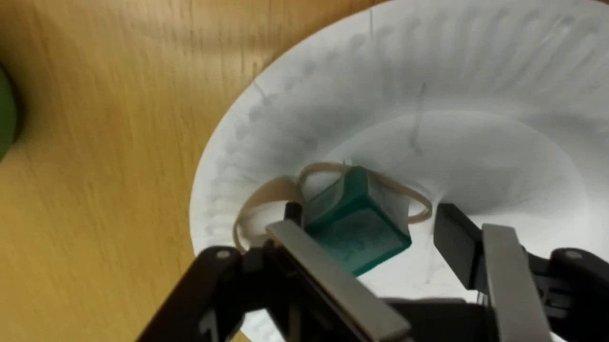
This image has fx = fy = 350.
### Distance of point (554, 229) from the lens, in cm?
~16.4cm

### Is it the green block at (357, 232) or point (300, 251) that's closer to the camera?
point (300, 251)

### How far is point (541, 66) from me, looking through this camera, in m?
~0.127m

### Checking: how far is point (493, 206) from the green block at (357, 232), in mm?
~72mm

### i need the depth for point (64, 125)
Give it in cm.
~16.6cm

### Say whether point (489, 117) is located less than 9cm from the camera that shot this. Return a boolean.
false

